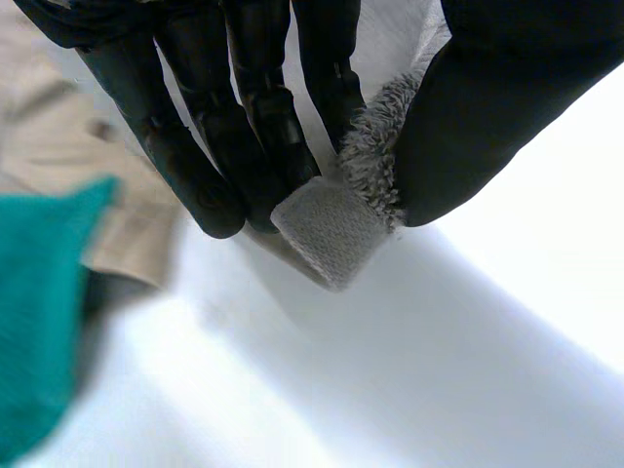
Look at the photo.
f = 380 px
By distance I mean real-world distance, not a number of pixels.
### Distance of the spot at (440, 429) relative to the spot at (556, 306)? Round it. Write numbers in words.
Three inches

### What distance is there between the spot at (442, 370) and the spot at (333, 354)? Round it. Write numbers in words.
Two inches

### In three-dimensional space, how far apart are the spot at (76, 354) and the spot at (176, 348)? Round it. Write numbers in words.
Three inches

